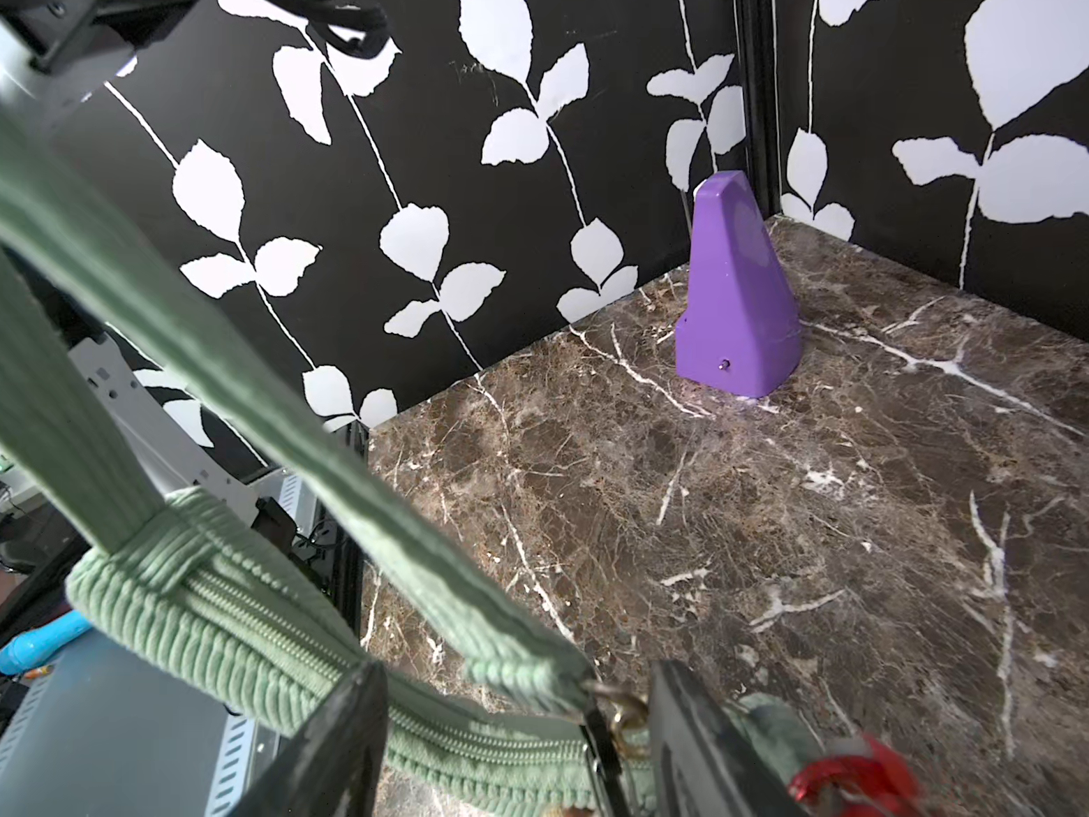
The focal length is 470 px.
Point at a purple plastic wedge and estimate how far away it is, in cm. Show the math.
Pixel: (735, 299)
Endpoints: (689, 276), (792, 291)
Apparent size = √((792 - 689)² + (291 - 276)²) = 104 px
Physical size ≈ 10.3 cm
Depth = focal length × physical size / apparent size = 470 × 10.3 / 104 = 46.5 cm
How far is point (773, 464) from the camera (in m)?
0.431
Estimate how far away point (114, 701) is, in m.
0.559
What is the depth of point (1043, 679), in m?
0.272
